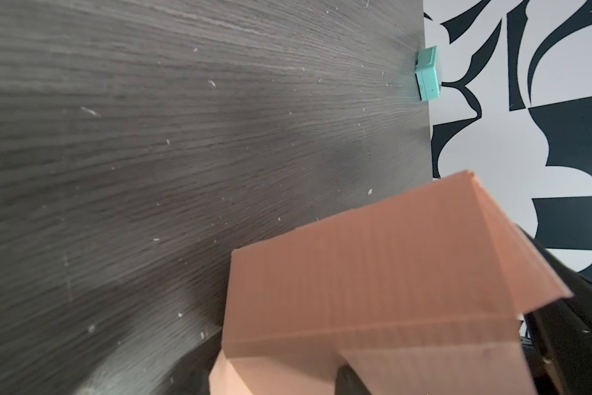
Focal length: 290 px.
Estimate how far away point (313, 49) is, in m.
0.22
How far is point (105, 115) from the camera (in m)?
0.10
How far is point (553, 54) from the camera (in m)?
0.51
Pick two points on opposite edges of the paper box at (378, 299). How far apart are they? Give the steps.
Real size ≈ 10.7 cm
Endpoints: (228, 284), (521, 314)
Size in pixels = √((521 - 228)² + (314 - 284)²) = 295 px
